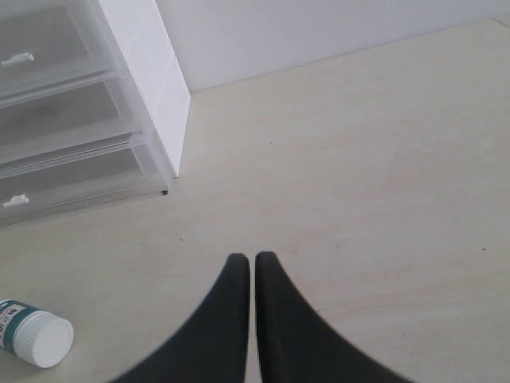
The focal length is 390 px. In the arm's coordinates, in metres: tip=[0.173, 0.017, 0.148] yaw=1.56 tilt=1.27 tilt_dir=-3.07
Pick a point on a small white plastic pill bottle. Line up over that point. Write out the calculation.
Small white plastic pill bottle: at (36, 335)
Going straight down, the gripper lands: below the picture
Gap right in the picture ≈ -0.197 m
Gap up in the picture ≈ 0.085 m
Picture right, in the arm's axes = (cos(yaw), sin(yaw)) = (cos(1.56), sin(1.56)) = (0.011, 1.000)
Picture up, in the arm's axes = (-sin(yaw), cos(yaw)) = (-1.000, 0.011)
Move = gap right × picture right + gap up × picture up = -0.197 × (0.011, 1.000) + 0.085 × (-1.000, 0.011) = (-0.087, -0.196) m
New position = tip + move = (0.173, 0.017) + (-0.087, -0.196) = (0.086, -0.179) m
Distance to move = √((-0.087)² + (-0.196)²) = 0.214 m
Already lined up (within 0.02 m)? 0.214 ≥ 0.02, so no
